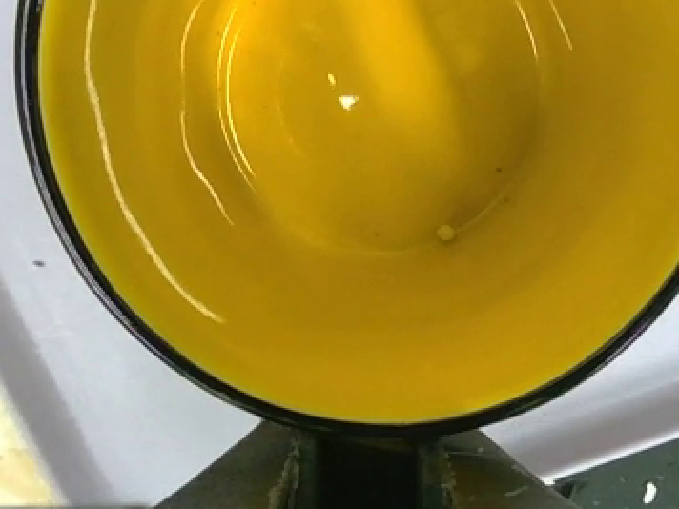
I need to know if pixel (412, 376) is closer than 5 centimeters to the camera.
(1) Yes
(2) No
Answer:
2
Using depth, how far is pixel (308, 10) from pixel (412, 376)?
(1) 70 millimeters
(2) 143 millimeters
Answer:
1
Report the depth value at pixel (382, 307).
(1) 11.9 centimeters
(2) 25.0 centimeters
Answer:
1
